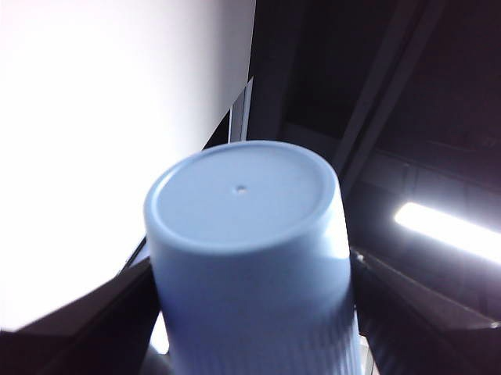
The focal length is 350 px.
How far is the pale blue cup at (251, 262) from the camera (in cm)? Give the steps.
Physical span ≈ 5.6 cm
Edge pixels: (153, 273), (348, 253)
Span in the image = √((348 − 153)² + (273 − 253)²) = 196 px
Distance = focal length × physical span / span in the image = 350 × 5.6 / 196 = 10.0 cm
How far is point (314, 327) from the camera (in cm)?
9.4
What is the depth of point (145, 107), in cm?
113.1
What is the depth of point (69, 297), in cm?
111.0
